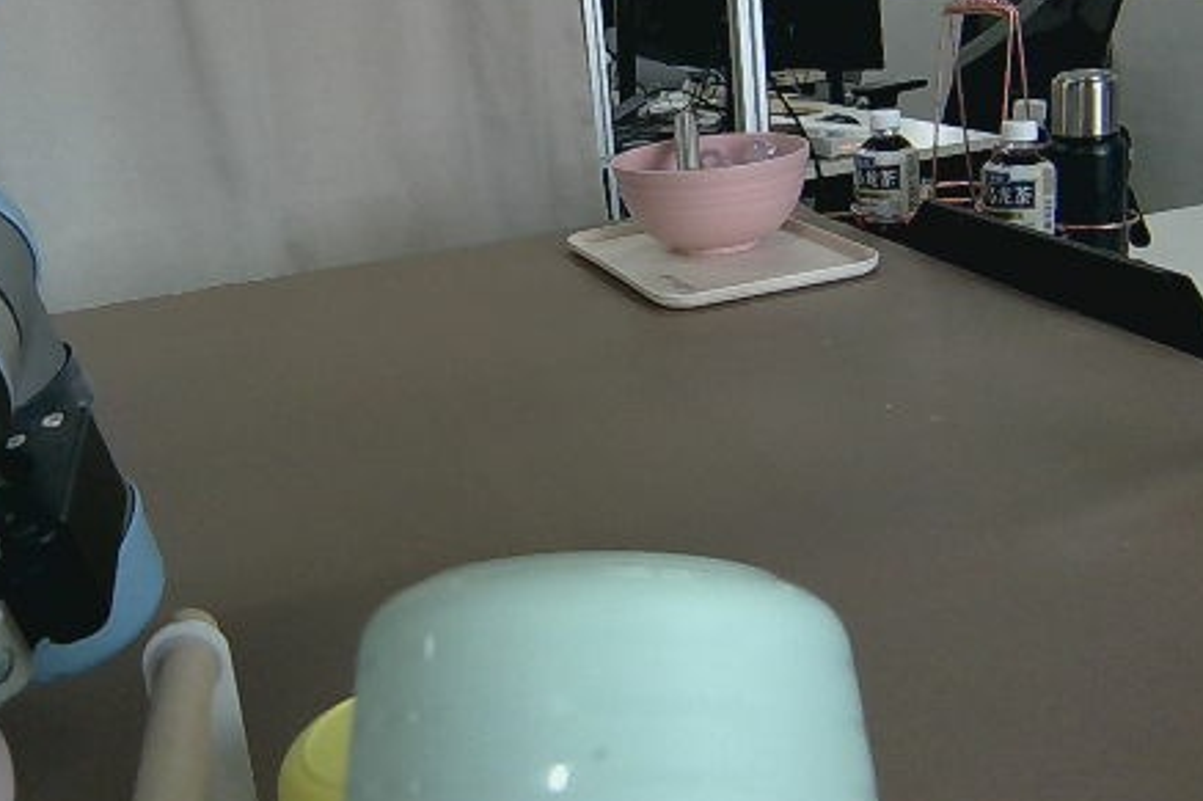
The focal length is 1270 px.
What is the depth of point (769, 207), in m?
1.223
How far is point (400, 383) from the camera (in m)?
1.002
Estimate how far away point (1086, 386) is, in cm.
82.7
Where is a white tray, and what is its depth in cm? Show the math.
Pixel: (794, 257)
Edge pixels: (598, 264), (874, 264)
Apparent span = 874 - 598 = 276 px
Actual span ≈ 25.7 cm
Depth = focal length × actual span / apparent span = 1270 × 25.7 / 276 = 118.3 cm
